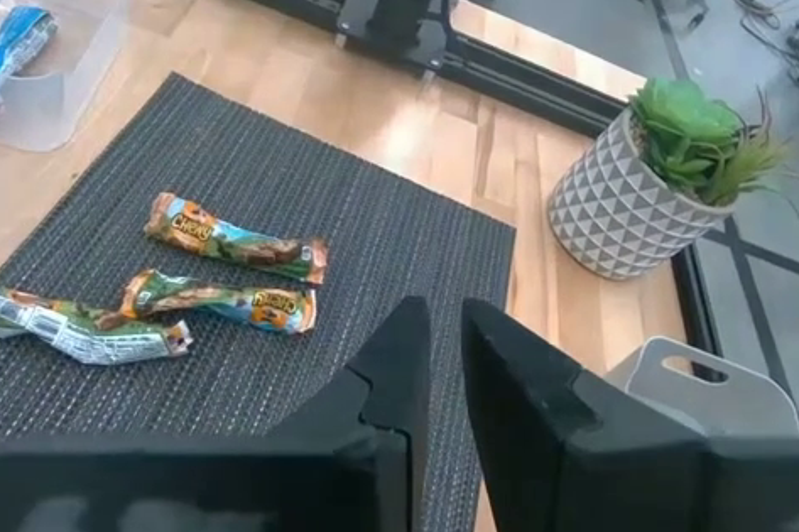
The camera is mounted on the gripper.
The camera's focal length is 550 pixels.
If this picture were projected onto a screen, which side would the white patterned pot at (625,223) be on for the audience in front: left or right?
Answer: right
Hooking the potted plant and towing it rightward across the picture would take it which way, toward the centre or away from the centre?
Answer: away from the centre
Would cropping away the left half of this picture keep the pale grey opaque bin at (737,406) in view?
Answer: yes
